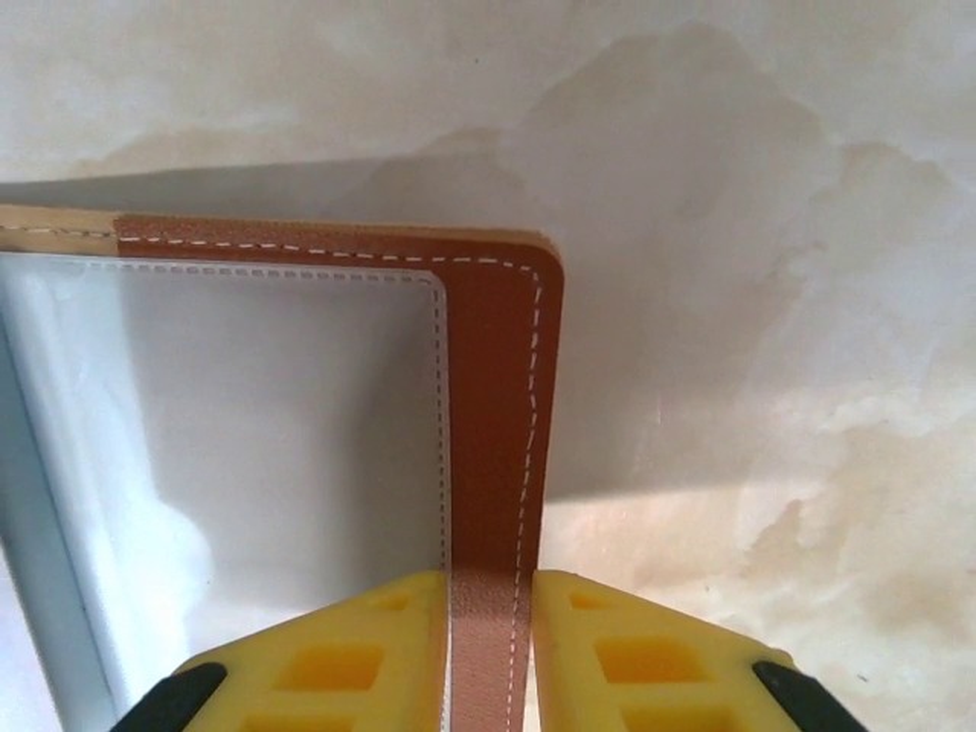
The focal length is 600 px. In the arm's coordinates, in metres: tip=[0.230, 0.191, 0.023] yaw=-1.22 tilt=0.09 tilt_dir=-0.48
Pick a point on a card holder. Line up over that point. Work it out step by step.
Card holder: pixel (496, 397)
Where the gripper would land: (489, 573)
Offset right in the picture ~ 0.001 m
Offset up in the picture ~ 0.032 m
Picture right, in the arm's axes = (cos(yaw), sin(yaw)) = (cos(-1.22), sin(-1.22)) = (0.344, -0.939)
Picture up, in the arm's axes = (-sin(yaw), cos(yaw)) = (0.939, 0.344)
Move = offset right * picture right + offset up * picture up = 0.001 * (0.344, -0.939) + 0.032 * (0.939, 0.344) = (0.030, 0.010) m
Goal = tip + move = (0.230, 0.191) + (0.030, 0.010) = (0.260, 0.201) m
Length of the move = sqrt(0.030**2 + 0.010**2) = 0.032 m
Already lined up (within 0.02 m)? 0.032 >= 0.02, so no
